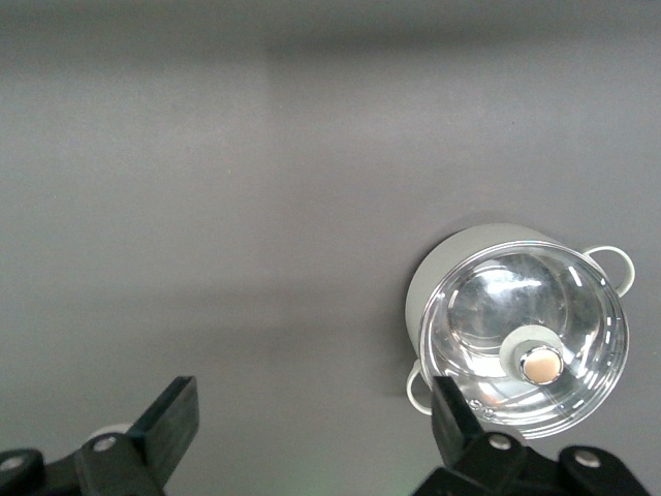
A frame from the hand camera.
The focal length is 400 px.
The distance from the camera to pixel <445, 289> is 47.6 centimeters.
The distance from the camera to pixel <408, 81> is 54.5 centimeters.
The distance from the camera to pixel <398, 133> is 55.9 centimeters.
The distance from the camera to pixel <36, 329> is 65.0 centimeters.
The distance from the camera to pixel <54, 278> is 63.0 centimeters.
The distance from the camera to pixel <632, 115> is 53.8 centimeters.
